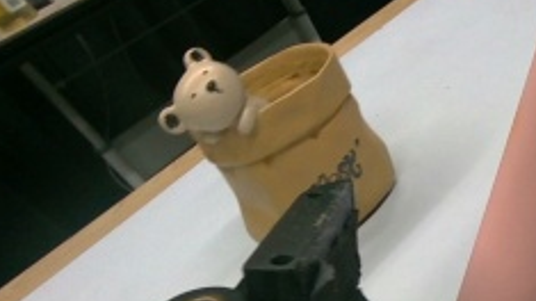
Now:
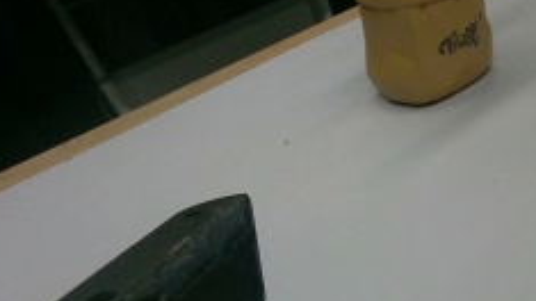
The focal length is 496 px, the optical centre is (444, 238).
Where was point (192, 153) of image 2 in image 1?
out of view
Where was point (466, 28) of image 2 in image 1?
[338, 165]
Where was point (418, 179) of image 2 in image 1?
out of view
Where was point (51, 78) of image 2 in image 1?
[56, 158]
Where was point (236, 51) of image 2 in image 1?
hidden
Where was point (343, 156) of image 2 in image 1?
out of view
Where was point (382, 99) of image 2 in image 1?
hidden
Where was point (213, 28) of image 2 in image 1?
hidden
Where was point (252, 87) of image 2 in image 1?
[152, 225]
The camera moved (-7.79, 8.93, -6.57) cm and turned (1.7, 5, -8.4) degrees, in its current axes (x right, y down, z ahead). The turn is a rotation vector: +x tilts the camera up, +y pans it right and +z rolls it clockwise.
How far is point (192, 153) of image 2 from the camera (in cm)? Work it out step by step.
Match in image 1: out of view, so can't triangulate
Depth ~ 32.3 cm
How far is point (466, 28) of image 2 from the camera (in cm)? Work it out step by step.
Match in image 1: (338, 165)
Lens distortion: small
Without the rotation = (338, 165) rotated by (-1.7, -5, 8.4) degrees = (304, 160)
Disparity in x = 304 - 466 = -162 px
Pixels from centre = 304 - 444 = -140 px
Depth = (focal length * move right - pixels from centre * move ahead) / disparity = (496 * (-7.79) - (-140) * (-6.57)) / (-162) = (-3863.84 - 919.8) / (-162) = -4783.64 / (-162) = 29.5 cm
